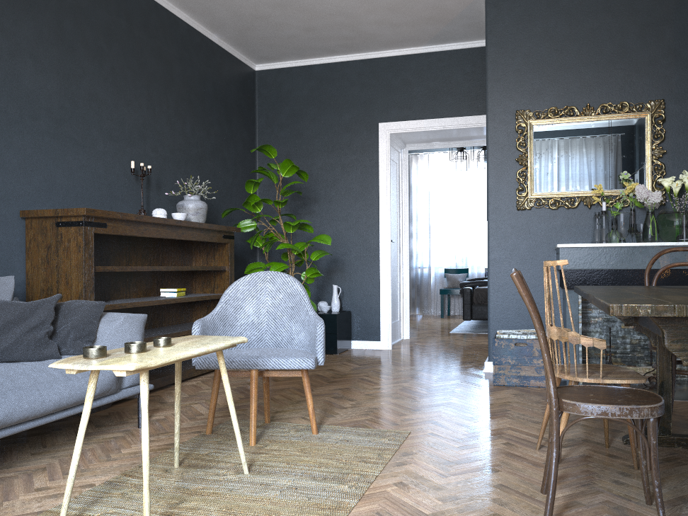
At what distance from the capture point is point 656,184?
4571 millimetres

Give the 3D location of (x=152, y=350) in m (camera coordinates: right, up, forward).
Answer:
(-0.66, -0.32, 2.15)

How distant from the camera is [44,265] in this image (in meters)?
3.63

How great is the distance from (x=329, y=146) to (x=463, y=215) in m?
4.64

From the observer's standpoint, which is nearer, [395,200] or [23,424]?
[23,424]

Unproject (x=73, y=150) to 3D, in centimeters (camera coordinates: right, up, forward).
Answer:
(-175, 70, 409)

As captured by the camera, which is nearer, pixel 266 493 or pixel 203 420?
pixel 266 493

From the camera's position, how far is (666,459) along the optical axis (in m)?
2.65

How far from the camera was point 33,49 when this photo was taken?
3.78 metres

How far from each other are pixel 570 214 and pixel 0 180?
383cm

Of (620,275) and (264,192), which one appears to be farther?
(264,192)

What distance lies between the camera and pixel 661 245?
401cm

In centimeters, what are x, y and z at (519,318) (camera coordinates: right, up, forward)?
(136, -47, 484)

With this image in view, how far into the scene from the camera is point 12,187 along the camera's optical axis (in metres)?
3.61

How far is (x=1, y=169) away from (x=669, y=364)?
3609 millimetres

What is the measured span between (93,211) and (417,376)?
8.34 feet

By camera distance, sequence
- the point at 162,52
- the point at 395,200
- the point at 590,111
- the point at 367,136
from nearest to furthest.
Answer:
1. the point at 590,111
2. the point at 162,52
3. the point at 367,136
4. the point at 395,200

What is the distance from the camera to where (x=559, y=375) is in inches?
103

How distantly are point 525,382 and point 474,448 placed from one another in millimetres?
1562

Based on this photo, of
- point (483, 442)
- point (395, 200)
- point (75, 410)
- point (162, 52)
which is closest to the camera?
point (75, 410)

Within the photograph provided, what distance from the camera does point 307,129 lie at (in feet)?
21.6

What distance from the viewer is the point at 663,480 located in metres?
2.38

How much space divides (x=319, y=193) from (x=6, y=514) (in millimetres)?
4766
